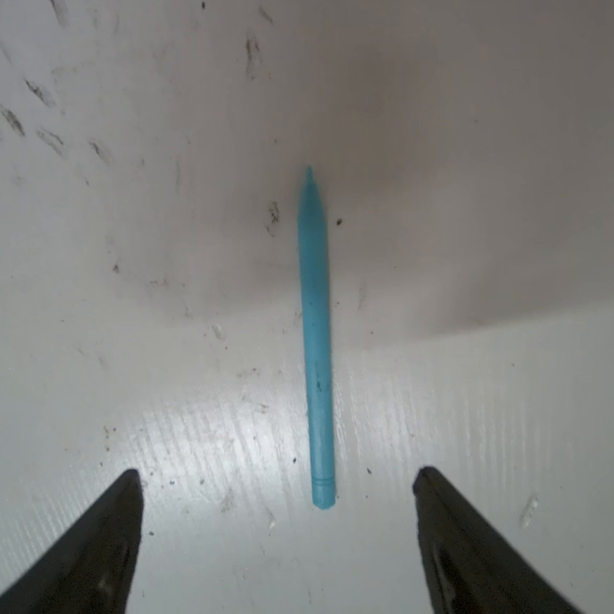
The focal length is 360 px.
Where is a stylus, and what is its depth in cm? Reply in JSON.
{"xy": [315, 334], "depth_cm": 12.5}
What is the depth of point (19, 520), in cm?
15.3
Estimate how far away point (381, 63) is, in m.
0.106
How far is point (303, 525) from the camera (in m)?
0.145
